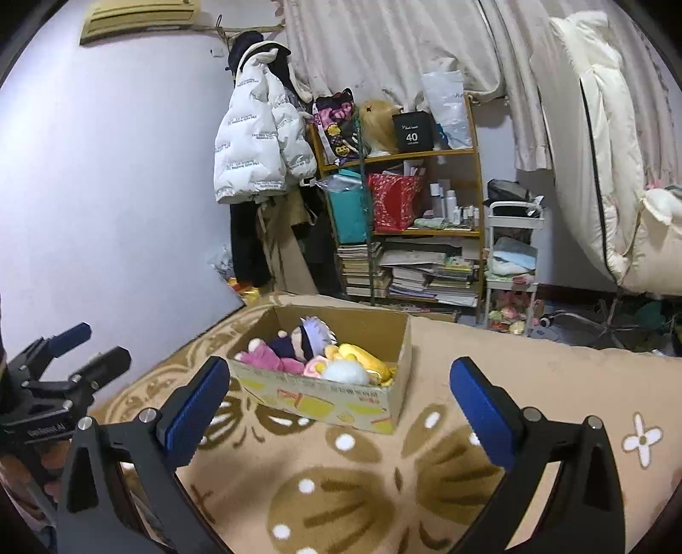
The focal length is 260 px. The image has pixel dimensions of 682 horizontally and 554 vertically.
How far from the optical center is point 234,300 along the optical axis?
57.65 inches

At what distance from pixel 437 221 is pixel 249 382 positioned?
3.127ft

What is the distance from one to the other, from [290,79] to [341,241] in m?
0.902

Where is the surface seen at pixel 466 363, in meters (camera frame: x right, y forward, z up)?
(0.052, 0.096, -0.033)

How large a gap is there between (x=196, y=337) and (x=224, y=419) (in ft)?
3.587

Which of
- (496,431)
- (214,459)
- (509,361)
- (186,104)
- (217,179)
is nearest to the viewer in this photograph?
(496,431)

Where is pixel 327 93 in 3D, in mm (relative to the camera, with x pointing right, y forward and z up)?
(-61, 1097, 969)

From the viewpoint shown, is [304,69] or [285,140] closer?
[285,140]

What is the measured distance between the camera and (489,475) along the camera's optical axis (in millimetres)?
212

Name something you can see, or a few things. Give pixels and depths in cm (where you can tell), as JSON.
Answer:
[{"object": "white plush", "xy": [343, 371], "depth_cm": 30.0}, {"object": "yellow plush", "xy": [367, 358]}, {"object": "doll", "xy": [299, 341], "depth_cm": 40.8}]

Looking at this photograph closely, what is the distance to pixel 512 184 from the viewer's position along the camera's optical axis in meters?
0.773

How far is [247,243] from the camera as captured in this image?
120.3 cm

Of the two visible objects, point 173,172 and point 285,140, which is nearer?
point 285,140

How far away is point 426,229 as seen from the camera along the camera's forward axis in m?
1.037

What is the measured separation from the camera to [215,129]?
1.192m

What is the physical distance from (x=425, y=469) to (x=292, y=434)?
19.5cm

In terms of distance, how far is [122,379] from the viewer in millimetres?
932

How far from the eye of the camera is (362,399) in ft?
0.927
